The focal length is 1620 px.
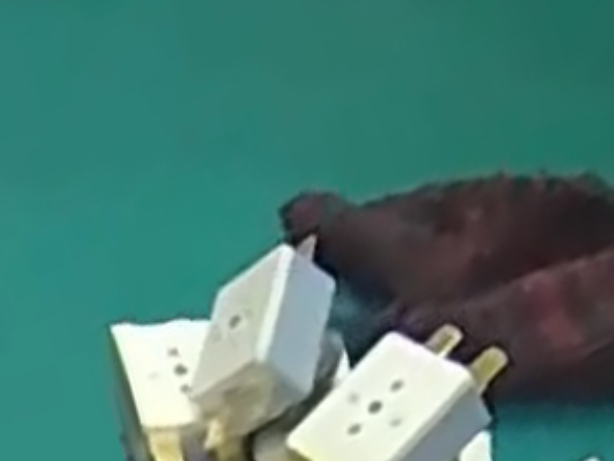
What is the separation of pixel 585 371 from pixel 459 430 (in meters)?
0.167

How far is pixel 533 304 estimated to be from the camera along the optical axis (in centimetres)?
53.3

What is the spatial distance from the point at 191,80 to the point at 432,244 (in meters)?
0.213

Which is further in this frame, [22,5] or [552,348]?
[22,5]

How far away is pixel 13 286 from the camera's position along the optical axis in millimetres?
614

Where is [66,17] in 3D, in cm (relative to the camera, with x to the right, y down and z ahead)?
(-11.0, -9.7, 74.0)

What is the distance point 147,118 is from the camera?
700 mm

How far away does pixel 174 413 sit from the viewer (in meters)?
0.400

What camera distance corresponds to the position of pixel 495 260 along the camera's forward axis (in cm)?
54.5

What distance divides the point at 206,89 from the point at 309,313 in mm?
351

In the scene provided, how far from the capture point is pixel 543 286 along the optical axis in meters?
0.544

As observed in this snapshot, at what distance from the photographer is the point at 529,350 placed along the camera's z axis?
1.691ft

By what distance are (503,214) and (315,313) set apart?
179 millimetres

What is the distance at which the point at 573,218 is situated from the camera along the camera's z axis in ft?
1.841

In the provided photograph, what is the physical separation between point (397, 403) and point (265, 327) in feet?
0.116

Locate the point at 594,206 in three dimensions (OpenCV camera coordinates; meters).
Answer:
(0.100, -0.008, 0.568)

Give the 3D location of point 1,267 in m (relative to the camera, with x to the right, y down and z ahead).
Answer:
(-0.116, 0.014, 0.615)

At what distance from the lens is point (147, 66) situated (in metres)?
0.723

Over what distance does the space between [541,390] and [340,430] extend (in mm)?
168
